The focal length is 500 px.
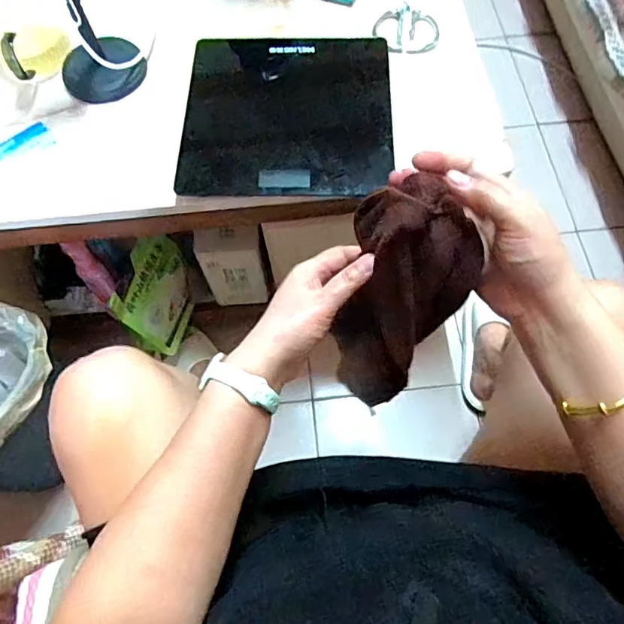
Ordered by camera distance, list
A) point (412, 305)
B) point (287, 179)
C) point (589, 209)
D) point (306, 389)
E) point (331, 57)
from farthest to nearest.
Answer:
1. point (589, 209)
2. point (306, 389)
3. point (331, 57)
4. point (287, 179)
5. point (412, 305)

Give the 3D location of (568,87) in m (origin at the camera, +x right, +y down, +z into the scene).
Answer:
(0.659, -0.576, 1.270)

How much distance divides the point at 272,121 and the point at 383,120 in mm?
134

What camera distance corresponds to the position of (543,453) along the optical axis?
0.457 meters

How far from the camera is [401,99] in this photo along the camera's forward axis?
26.40 inches

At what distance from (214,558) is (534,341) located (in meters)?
0.277

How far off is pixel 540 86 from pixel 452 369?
2.556ft

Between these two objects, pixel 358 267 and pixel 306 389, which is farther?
pixel 306 389

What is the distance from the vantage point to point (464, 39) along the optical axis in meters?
0.682

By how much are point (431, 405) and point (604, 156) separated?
2.311 feet

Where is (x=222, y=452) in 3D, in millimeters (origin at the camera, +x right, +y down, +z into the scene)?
(-65, 103, 362)

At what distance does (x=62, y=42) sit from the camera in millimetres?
654

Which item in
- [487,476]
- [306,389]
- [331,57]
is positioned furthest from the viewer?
[306,389]

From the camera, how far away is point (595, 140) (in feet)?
3.816

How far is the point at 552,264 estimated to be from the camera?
0.338 m

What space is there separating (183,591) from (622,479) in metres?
0.303

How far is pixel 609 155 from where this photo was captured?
1.111 metres

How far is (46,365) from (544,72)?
1289 mm

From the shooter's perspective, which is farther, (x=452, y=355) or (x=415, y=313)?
(x=452, y=355)

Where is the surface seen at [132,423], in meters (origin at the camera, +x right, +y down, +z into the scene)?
(-0.154, 0.096, 0.426)

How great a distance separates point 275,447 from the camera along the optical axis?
88.0 centimetres

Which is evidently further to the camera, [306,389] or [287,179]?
[306,389]

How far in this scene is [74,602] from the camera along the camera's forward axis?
1.013ft
